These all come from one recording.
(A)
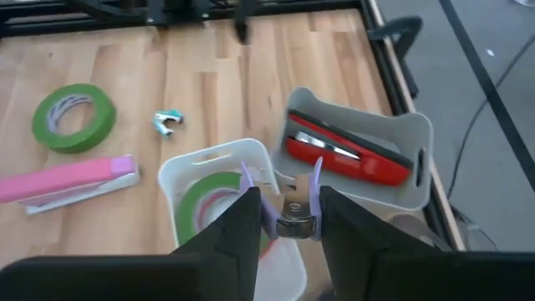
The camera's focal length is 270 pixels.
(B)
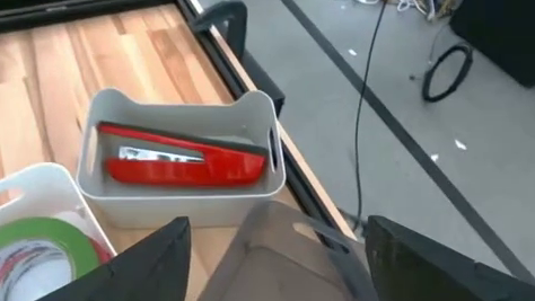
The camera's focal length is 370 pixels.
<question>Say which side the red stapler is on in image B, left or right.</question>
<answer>Left</answer>
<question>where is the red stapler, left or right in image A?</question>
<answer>Right</answer>
